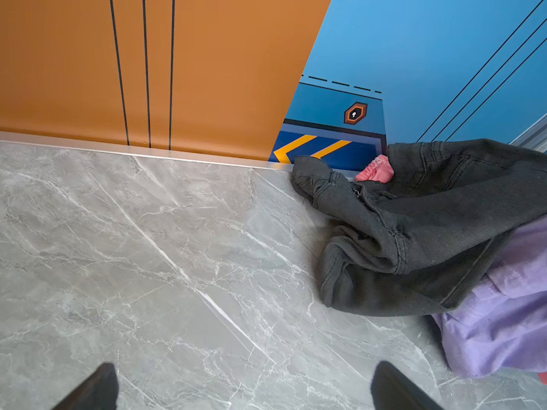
**Question:** Suppose two grippers wait at opposite side edges of the image. Which one, left or right, has the shorter reach to the lavender cloth near <543, 317>?
**Answer:** right

**Question:** Would the black garment near <421, 234> sit on the left once the photo is rotated through 180 degrees?
**Answer:** yes

**Question:** Between saying the lavender cloth near <543, 317> is on the photo's right and saying it is on the photo's left, which is accurate, the second or the first?
**Answer:** the first

